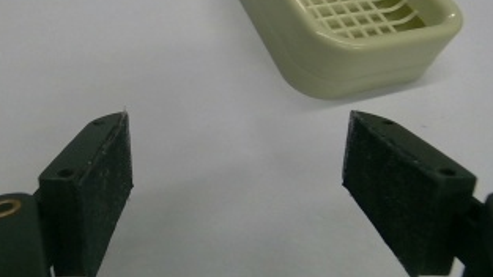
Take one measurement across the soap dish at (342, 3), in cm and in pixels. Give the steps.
Real span ≈ 10.2 cm
Edge pixels: (246, 12), (460, 12)
Span in the image = 460 − 246 = 214 px
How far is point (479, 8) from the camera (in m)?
0.223
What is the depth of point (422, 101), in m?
0.172
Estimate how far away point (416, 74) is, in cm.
17.8
